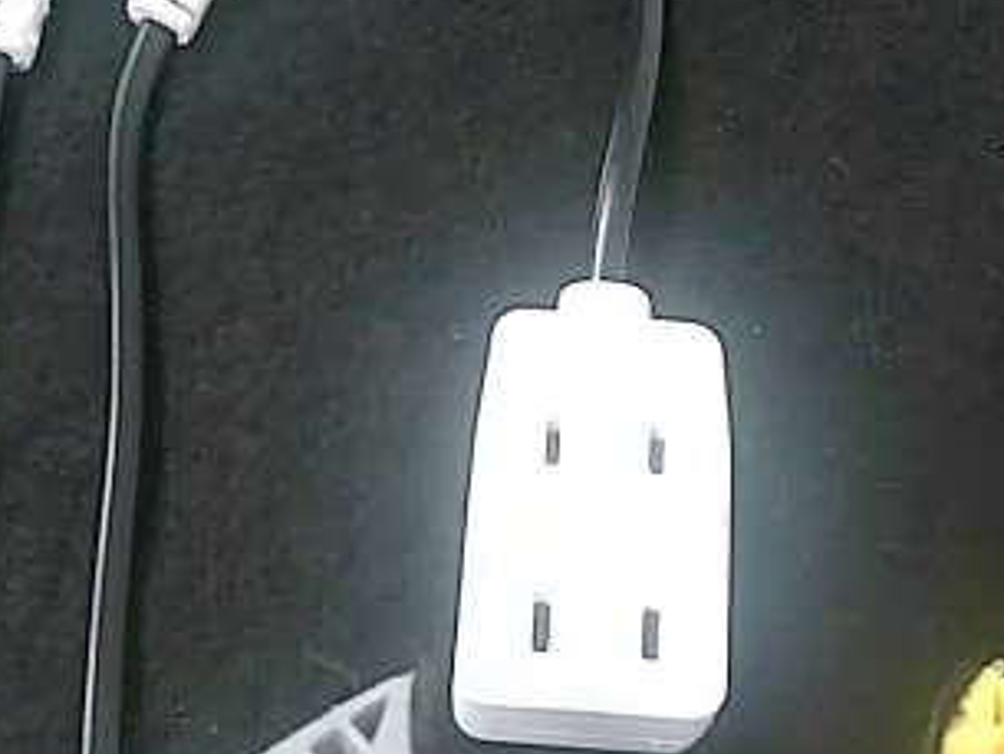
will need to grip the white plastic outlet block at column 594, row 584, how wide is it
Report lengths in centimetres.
2.9 cm.
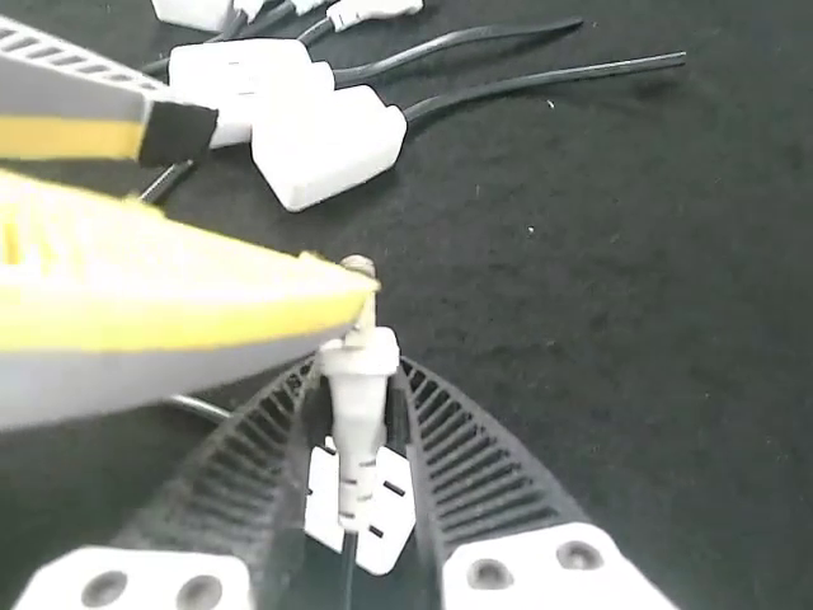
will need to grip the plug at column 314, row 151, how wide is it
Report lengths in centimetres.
3.4 cm.
